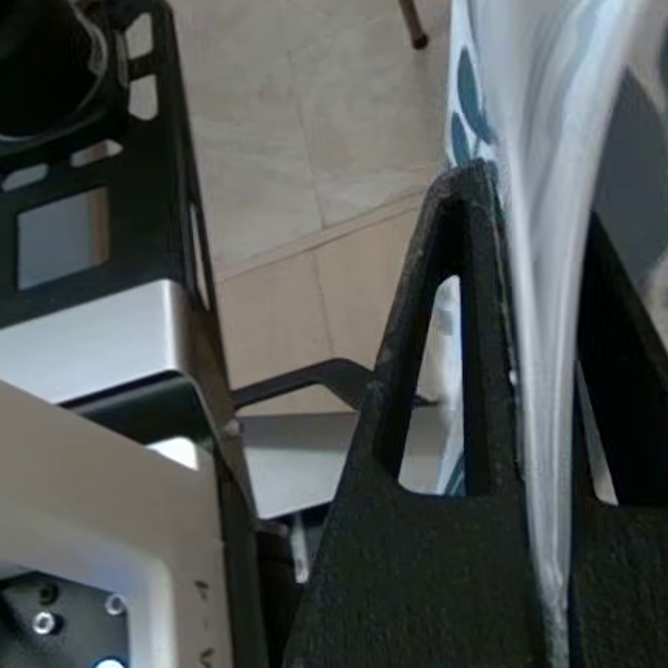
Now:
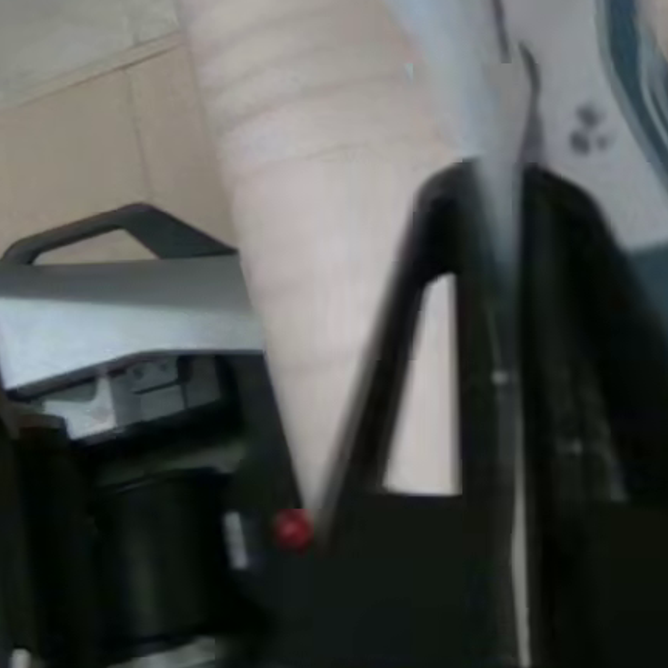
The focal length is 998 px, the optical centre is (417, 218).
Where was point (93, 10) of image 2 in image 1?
[285, 197]
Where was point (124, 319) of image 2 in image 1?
[324, 466]
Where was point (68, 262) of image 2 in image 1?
[279, 413]
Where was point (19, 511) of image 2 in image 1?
[262, 599]
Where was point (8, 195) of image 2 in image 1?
hidden
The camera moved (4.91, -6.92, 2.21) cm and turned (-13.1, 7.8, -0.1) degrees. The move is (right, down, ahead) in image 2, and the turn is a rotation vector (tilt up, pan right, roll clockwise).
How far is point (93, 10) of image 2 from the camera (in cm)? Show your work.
Match in image 1: (285, 197)
Lens distortion: small
Corrected for the turn = (285, 197) rotated by (13.1, -7.8, 0.1) degrees = (136, -41)
Disparity in y = -41 - 10 = -51 px
Pixels from centre = -41 - 218 = -259 px
Depth = (focal length · move down - pixels from centre · move ahead) / disparity = (998 · (-6.92) - (-259) · 2.21) / (-51) = (-6906.16 - (-572.39)) / (-51) = -6333.77 / (-51) = 124.2 cm
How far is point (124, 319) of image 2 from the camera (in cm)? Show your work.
Match in image 1: (324, 466)
Lens distortion: small
Corrected for the turn = (324, 466) rotated by (13.1, -7.8, 0.1) degrees = (188, 235)
Disparity in y = 235 - 319 = -84 px
Pixels from centre = 235 - 218 = 17 px
Depth = (focal length · move down - pixels from centre · move ahead) / disparity = (998 · (-6.92) - 17 · 2.21) / (-84) = (-6906.16 - 37.57) / (-84) = -6943.73 / (-84) = 82.7 cm
